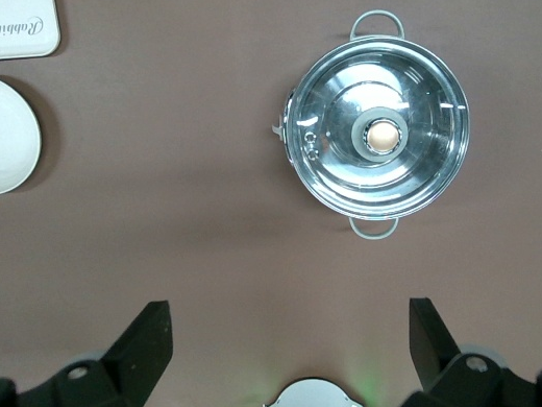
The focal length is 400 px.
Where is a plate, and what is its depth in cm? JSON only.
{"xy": [9, 126], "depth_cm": 66.4}
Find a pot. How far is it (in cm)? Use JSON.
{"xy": [373, 128], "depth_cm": 48.1}
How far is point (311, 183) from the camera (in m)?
0.562
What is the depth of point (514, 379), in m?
0.105
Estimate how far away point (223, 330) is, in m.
0.722
